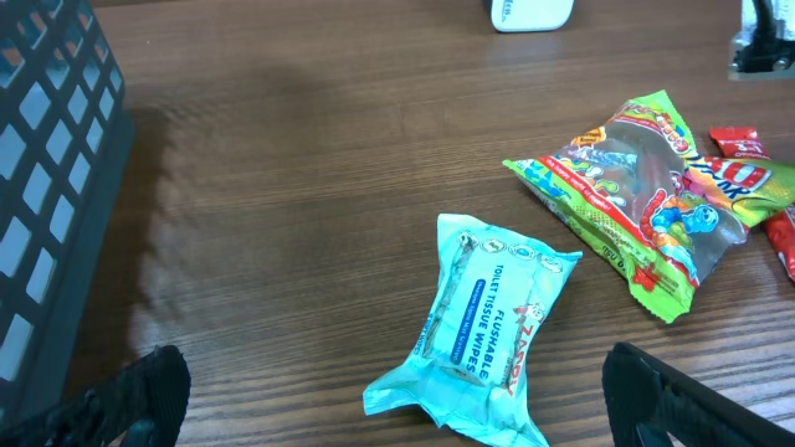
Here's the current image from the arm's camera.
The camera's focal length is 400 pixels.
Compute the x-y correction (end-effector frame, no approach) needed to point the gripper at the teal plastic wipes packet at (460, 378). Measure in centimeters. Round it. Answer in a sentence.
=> Go 3 cm right and 6 cm down.
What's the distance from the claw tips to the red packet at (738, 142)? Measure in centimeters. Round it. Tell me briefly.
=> About 36 cm.
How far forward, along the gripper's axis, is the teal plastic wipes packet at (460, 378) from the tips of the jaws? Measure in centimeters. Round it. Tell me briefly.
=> Around 5 cm to go.
